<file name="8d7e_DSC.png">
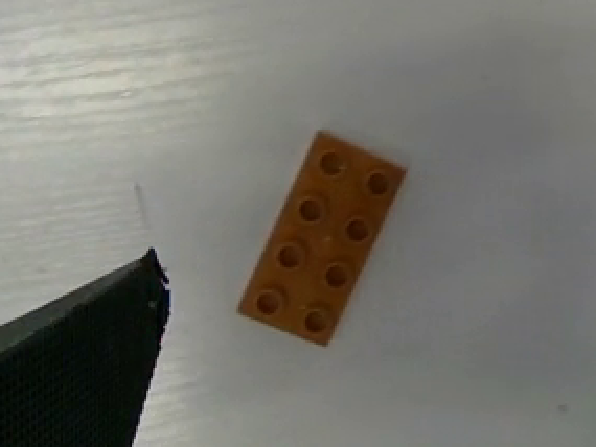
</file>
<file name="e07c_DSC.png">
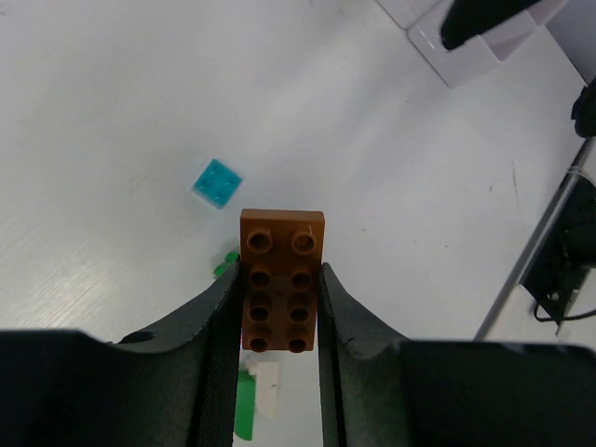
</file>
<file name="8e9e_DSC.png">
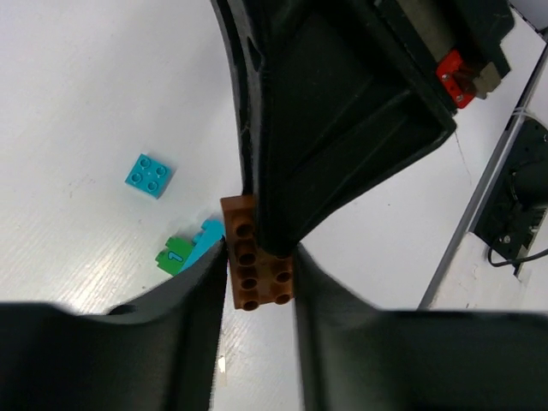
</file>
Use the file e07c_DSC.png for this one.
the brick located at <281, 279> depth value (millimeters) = 123
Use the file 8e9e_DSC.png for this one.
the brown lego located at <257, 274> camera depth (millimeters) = 148
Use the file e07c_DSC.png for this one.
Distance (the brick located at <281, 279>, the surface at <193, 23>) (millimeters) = 314
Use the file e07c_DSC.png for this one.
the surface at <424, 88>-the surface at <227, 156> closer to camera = surface at <227, 156>
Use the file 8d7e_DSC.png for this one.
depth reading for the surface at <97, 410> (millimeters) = 127
